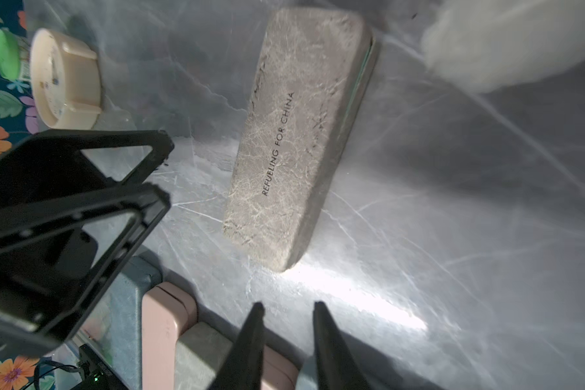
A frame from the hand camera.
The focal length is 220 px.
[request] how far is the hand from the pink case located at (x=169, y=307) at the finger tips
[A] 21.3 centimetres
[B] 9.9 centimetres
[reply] A
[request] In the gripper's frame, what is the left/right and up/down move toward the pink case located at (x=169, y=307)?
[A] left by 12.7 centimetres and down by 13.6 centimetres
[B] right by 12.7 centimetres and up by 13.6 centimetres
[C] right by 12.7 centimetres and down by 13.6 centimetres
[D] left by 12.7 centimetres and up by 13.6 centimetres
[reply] A
